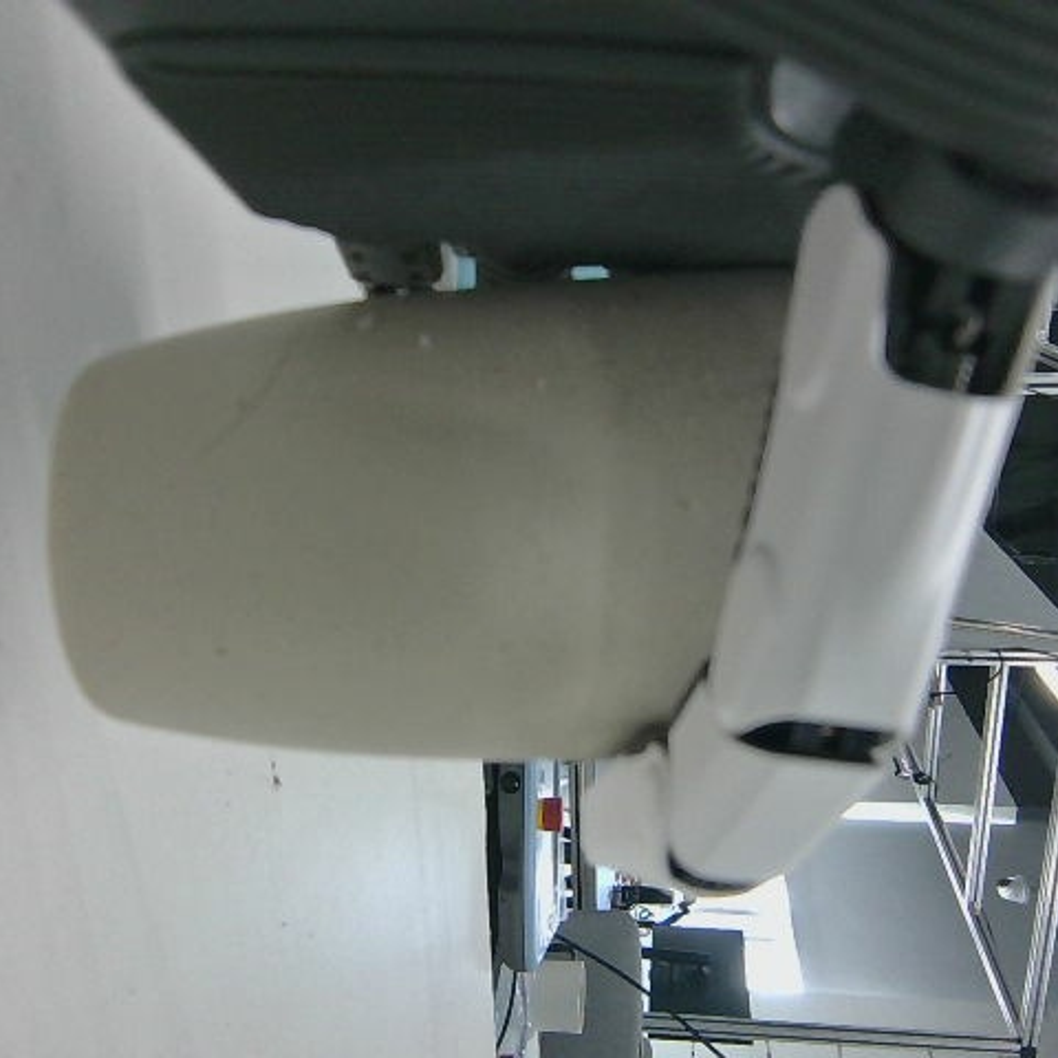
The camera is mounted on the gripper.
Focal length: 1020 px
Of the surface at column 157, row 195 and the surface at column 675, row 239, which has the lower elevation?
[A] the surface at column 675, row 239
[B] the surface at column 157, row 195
[B] the surface at column 157, row 195
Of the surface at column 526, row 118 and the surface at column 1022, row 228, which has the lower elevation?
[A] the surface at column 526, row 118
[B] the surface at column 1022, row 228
[A] the surface at column 526, row 118
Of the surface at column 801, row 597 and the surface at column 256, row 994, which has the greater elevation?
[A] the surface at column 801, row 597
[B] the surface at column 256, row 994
[A] the surface at column 801, row 597
